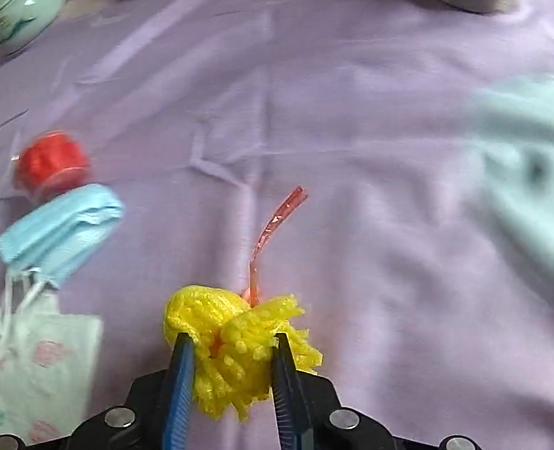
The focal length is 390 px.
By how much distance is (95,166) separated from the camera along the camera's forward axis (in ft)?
0.782

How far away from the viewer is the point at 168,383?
0.085 metres

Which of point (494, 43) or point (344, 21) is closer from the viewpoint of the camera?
point (494, 43)

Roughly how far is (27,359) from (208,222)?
5.15 inches

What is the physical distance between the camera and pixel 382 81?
209 mm

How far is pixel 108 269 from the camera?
19.3 cm

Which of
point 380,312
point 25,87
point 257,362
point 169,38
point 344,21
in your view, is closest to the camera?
point 257,362

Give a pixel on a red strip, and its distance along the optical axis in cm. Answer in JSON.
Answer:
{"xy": [271, 229], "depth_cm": 18.0}

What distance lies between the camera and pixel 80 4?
17.38 inches

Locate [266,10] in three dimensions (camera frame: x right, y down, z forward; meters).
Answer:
(-0.004, -0.172, 0.277)

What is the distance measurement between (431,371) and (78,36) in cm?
46.6

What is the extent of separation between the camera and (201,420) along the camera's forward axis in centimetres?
14.4

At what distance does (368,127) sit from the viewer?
195 millimetres

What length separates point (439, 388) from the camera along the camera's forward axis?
0.421 ft

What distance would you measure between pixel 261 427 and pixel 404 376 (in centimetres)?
5.9

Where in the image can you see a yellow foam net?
(231, 323)

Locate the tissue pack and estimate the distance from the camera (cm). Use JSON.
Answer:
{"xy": [37, 367], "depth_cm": 17.1}

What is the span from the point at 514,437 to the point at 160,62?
32.5 centimetres

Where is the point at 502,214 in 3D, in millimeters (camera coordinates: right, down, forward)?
(103, -6, 155)

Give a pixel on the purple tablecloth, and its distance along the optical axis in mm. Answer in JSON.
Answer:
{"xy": [357, 71], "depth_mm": 218}

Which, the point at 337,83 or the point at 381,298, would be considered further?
the point at 337,83
